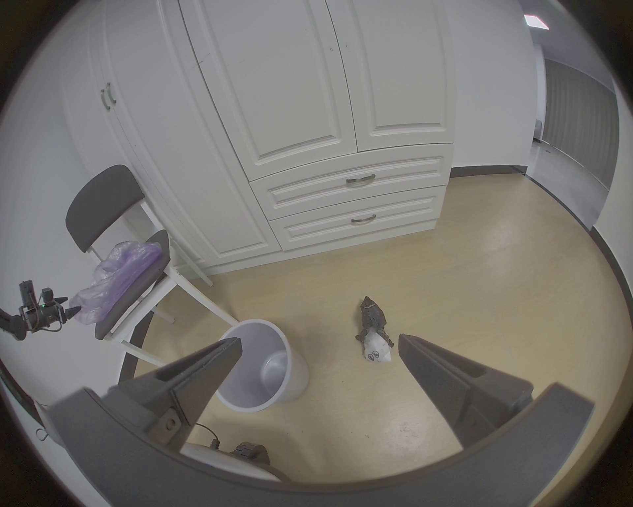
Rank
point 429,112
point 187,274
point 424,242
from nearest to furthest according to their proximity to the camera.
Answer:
point 429,112
point 424,242
point 187,274

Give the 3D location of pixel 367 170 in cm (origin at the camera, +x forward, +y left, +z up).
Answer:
(56.8, -18.5, 30.0)

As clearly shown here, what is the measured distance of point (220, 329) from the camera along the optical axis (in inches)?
27.12

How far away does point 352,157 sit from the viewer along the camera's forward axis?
0.534 m

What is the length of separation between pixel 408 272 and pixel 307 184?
1.783ft

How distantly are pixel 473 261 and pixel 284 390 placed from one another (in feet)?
2.888

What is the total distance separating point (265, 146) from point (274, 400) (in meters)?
0.685

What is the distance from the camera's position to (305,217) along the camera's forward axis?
69.9 cm

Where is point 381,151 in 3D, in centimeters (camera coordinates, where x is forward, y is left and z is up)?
(51.6, -22.3, 35.5)

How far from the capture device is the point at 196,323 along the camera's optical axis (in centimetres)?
73.5

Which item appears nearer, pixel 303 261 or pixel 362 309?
pixel 362 309

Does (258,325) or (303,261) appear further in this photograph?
(303,261)

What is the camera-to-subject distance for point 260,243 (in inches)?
31.35

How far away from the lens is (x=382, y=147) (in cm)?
50.8

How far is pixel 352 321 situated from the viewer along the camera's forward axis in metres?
0.596

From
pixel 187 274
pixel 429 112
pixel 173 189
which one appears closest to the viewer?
pixel 429 112

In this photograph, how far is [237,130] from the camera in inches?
17.32

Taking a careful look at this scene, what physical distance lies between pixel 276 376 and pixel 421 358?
24.10 inches

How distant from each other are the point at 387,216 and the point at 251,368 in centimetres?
79.6

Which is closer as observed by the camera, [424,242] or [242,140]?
[242,140]

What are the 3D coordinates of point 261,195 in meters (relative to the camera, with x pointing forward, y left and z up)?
(0.615, 0.207, 0.222)

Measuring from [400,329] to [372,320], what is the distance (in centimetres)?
14.0

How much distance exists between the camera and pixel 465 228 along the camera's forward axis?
2.444 feet
